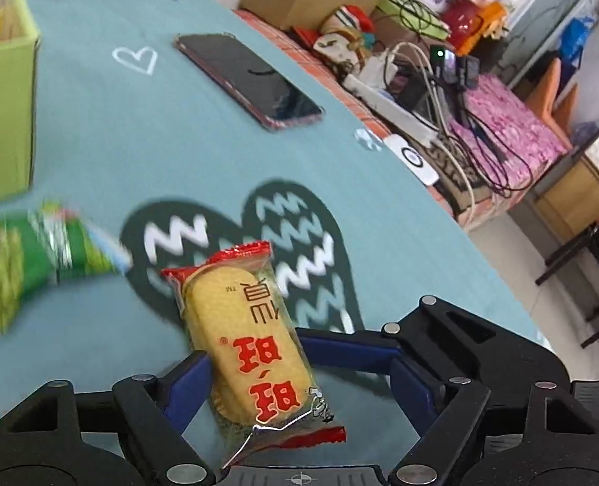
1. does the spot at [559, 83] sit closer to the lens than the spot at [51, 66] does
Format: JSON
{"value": false}
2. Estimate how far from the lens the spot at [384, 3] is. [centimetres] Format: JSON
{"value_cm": 79.9}
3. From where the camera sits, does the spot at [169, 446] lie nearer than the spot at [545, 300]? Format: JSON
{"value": true}
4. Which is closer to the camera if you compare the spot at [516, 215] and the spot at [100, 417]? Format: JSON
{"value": "spot at [100, 417]"}
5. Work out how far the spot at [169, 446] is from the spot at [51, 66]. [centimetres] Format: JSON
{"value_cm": 31.1}
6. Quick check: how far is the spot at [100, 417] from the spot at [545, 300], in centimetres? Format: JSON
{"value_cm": 232.2}
